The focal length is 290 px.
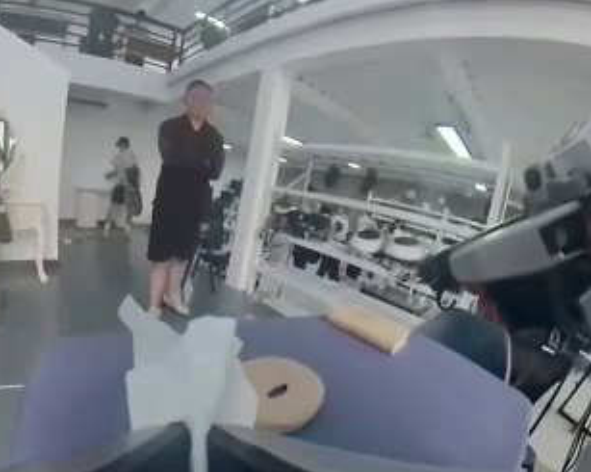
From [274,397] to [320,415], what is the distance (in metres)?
0.091

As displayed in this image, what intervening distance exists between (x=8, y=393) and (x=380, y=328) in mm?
1709

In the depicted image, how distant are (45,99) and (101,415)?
126.46 inches

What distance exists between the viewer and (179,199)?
6.496 ft

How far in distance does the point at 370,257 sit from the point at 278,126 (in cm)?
163.6

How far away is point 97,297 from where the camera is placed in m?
2.095

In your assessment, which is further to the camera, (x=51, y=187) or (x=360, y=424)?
(x=51, y=187)

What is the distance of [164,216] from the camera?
1988 millimetres

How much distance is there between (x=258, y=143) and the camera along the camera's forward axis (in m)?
3.070

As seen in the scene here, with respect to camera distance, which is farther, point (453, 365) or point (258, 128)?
point (258, 128)

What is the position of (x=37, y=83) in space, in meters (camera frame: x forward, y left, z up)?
(1.977, 2.313, 1.645)

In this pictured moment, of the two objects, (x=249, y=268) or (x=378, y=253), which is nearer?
(x=378, y=253)

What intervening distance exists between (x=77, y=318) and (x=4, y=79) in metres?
2.425

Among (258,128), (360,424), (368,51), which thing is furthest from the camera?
(258,128)

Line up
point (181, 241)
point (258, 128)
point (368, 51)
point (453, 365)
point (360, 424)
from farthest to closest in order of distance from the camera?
point (258, 128) > point (368, 51) > point (181, 241) > point (453, 365) > point (360, 424)

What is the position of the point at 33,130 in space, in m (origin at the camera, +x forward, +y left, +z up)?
(2.027, 2.398, 1.177)

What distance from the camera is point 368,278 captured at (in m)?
3.452

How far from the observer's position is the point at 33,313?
151.2 cm

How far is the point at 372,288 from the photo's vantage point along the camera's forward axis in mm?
3307

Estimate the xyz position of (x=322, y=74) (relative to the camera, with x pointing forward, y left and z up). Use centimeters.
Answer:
(371.6, -43.0, 205.9)

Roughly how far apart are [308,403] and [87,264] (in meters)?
3.276

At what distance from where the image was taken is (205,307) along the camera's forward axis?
2615 mm

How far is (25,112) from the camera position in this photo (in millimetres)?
1936
